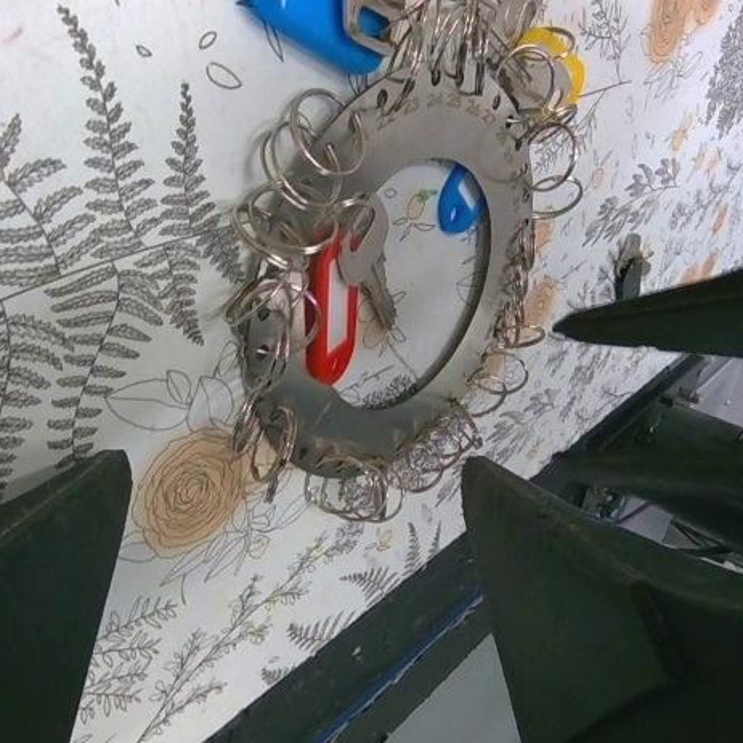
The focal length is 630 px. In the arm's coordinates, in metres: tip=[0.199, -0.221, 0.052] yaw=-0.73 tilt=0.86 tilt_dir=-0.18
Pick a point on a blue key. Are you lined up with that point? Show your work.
Blue key: at (459, 215)
Spot straight below the gripper: (200, 413)
Error right in the picture ≈ 0.110 m
Error up in the picture ≈ 0.039 m
Picture right, in the arm's axes = (cos(yaw), sin(yaw)) = (cos(-0.73), sin(-0.73)) = (0.745, -0.667)
Picture up, in the arm's axes = (-sin(yaw), cos(yaw)) = (0.667, 0.745)
Move = error right × picture right + error up × picture up = 0.110 × (0.745, -0.667) + 0.039 × (0.667, 0.745) = (0.108, -0.044) m
Target = tip + move = (0.199, -0.221) + (0.108, -0.044) = (0.307, -0.265) m
Distance to move = √(0.108² + (-0.044)²) = 0.117 m
Lined up (within 0.02 m)? 0.117 ≥ 0.02, so no
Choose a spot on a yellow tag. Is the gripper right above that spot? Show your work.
Yellow tag: at (541, 36)
Spot straight below the gripper: (200, 413)
Error right in the picture ≈ 0.141 m
Error up in the picture ≈ 0.096 m
Picture right, in the arm's axes = (cos(yaw), sin(yaw)) = (cos(-0.73), sin(-0.73)) = (0.745, -0.667)
Picture up, in the arm's axes = (-sin(yaw), cos(yaw)) = (0.667, 0.745)
Move = error right × picture right + error up × picture up = 0.141 × (0.745, -0.667) + 0.096 × (0.667, 0.745) = (0.169, -0.023) m
Target = tip + move = (0.199, -0.221) + (0.169, -0.023) = (0.368, -0.244) m
Distance to move = √(0.169² + (-0.023)²) = 0.171 m
Lined up (within 0.02 m)? 0.171 ≥ 0.02, so no
